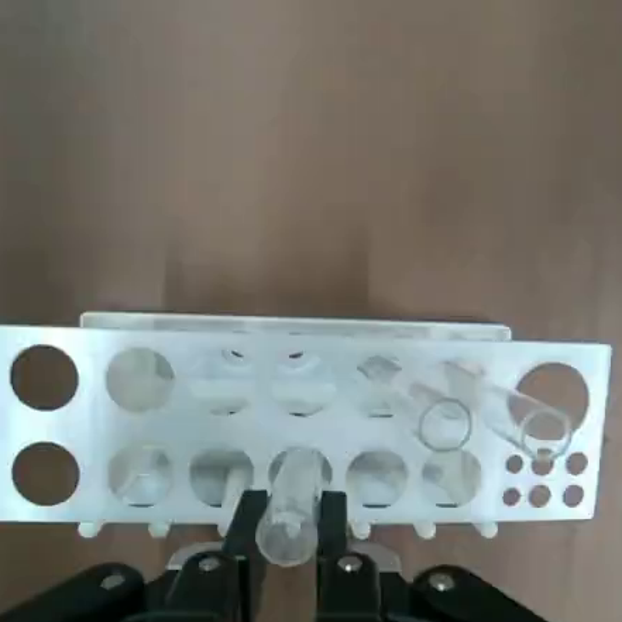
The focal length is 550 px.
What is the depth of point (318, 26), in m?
0.27
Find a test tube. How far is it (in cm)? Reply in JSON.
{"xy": [535, 426], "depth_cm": 19.3}
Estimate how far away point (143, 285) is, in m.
0.28
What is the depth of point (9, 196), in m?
0.27
